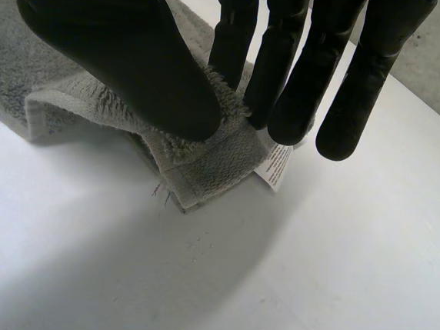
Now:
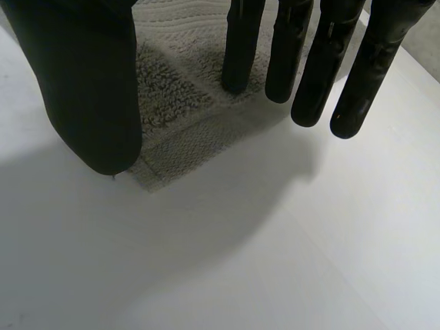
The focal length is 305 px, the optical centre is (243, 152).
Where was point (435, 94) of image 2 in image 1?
out of view
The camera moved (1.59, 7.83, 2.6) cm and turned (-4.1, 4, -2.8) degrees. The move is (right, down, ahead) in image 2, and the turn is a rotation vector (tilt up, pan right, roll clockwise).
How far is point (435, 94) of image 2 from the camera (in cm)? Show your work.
In image 1: out of view, so can't triangulate
Depth by eye ≈ 46.3 cm
